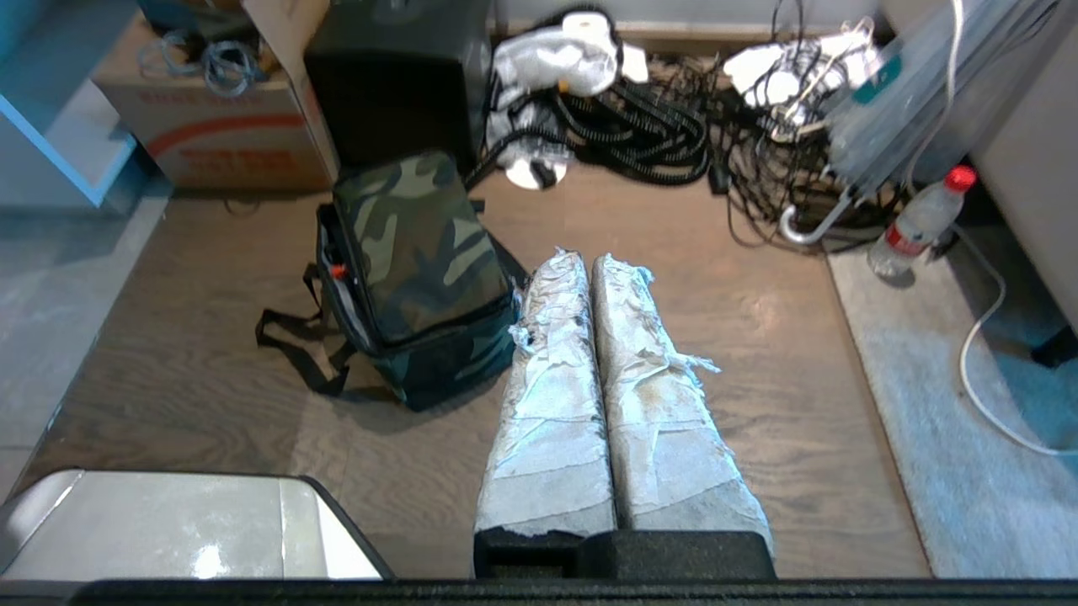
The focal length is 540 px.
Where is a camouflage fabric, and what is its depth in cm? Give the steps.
Location: (424, 257)
Endpoints: (357, 265), (476, 217)
Span in the image = √((476 - 357)² + (265 - 217)²) = 128 px
True span ≈ 17.0 cm
Distance = focal length × true span / span in the image = 540 × 17.0 / 128 = 71.7 cm
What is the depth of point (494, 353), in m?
0.756
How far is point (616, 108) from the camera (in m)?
1.050
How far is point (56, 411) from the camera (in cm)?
77.3
